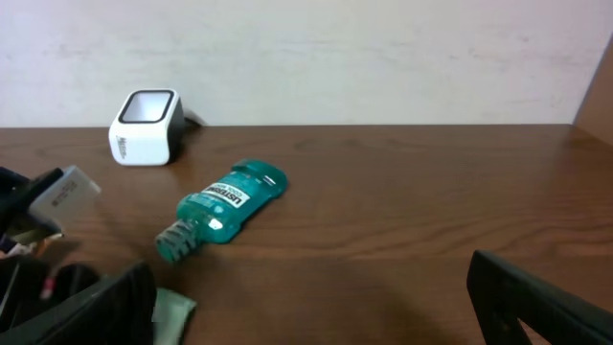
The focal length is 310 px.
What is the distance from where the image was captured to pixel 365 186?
1.445ft

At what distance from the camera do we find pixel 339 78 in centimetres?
56.3

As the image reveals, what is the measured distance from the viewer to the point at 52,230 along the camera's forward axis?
19.0 cm

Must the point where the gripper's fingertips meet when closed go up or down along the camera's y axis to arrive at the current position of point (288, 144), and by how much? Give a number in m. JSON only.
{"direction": "up", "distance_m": 0.082}

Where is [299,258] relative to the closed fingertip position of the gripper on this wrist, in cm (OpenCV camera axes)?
(-0.5, 5.7, 23.1)

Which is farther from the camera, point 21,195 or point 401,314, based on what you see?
point 401,314

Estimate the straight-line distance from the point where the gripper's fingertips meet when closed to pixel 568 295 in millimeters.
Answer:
64

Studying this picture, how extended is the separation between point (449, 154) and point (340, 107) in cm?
21.1

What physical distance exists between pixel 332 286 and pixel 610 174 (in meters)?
0.485

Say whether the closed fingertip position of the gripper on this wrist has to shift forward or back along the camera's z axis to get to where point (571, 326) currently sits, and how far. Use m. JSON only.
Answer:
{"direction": "back", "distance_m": 0.035}

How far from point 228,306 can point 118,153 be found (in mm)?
322

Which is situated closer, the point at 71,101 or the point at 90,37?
the point at 90,37

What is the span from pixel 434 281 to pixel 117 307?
0.294 metres

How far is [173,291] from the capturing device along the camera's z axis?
288 mm

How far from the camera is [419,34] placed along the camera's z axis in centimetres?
52.5

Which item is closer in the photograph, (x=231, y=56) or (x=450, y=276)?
(x=450, y=276)

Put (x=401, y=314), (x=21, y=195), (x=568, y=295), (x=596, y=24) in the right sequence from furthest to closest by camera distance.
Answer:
(x=596, y=24) → (x=401, y=314) → (x=21, y=195) → (x=568, y=295)

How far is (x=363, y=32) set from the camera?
523 millimetres

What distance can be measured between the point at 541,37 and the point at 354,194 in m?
0.437

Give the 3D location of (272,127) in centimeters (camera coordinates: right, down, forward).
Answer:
(-6.1, -8.4, 60.6)

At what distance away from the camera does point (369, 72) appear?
558mm

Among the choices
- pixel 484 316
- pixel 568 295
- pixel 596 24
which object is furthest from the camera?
pixel 596 24

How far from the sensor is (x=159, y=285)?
295mm

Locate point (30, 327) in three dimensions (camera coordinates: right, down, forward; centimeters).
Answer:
(-5.3, 3.0, 6.0)

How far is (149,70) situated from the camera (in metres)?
0.558

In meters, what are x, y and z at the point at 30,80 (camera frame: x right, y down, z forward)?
(-0.506, -0.168, 0.569)

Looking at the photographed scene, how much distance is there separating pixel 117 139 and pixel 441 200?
46.8 cm
